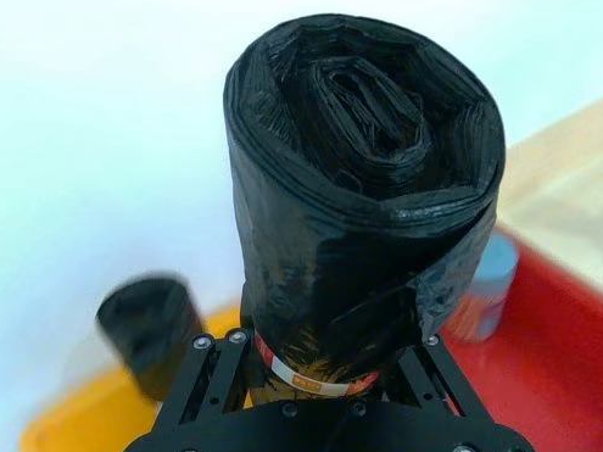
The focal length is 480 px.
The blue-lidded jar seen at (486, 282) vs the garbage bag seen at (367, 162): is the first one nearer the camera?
No
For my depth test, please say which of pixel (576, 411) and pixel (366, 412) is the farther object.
Pixel (576, 411)
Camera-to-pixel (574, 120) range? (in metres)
Roughly 0.536 m
